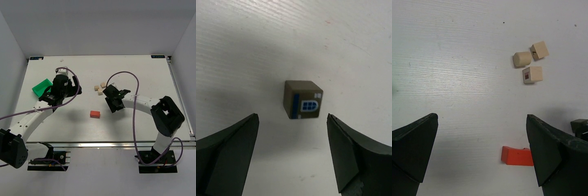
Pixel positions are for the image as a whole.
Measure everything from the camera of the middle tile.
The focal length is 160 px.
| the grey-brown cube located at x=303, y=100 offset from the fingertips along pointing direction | 7 millimetres |
